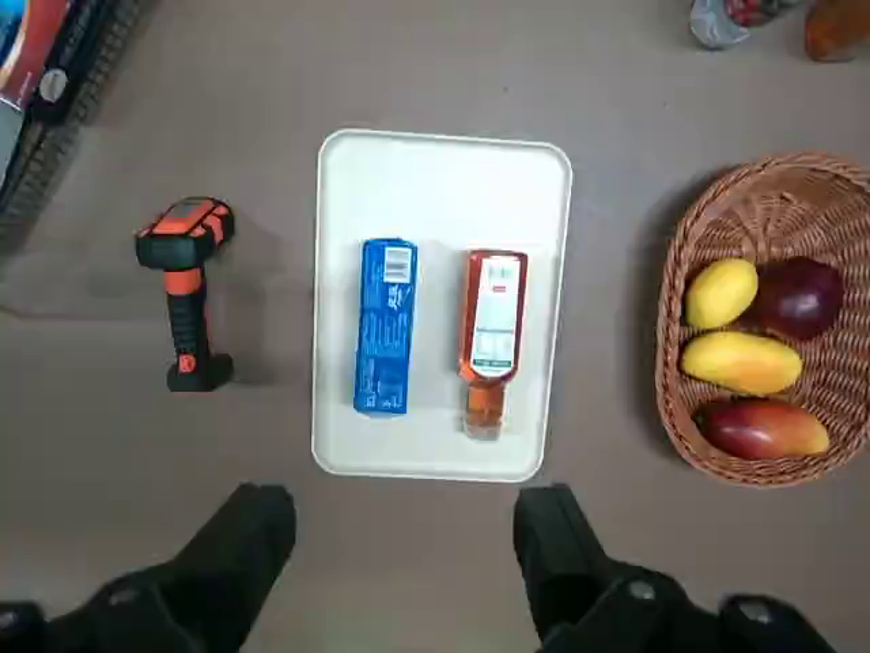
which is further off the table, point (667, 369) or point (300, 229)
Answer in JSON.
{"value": "point (667, 369)"}
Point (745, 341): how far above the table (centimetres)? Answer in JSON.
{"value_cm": 4.8}
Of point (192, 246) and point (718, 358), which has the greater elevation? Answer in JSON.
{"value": "point (192, 246)"}
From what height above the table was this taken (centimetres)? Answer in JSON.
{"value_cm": 57.3}
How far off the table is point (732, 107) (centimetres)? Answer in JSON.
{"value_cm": 0.0}
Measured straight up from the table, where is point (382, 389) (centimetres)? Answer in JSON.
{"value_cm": 5.7}
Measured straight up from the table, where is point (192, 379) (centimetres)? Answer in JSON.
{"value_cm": 7.3}
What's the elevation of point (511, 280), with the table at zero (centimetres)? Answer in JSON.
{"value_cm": 6.2}
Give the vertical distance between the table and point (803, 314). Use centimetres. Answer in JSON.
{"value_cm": 6.6}
